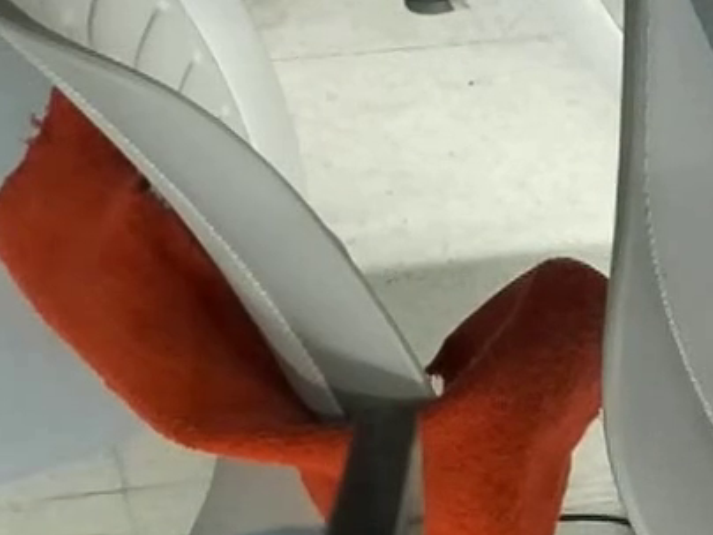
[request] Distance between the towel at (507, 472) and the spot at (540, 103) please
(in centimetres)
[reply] 94.2 centimetres
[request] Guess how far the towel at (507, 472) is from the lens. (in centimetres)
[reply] 46.1 centimetres
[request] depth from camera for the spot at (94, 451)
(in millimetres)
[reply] 996 millimetres
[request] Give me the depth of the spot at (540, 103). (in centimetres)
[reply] 135.9 centimetres
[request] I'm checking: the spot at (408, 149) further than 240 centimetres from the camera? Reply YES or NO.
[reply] NO
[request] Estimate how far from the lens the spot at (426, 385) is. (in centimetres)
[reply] 44.8 centimetres
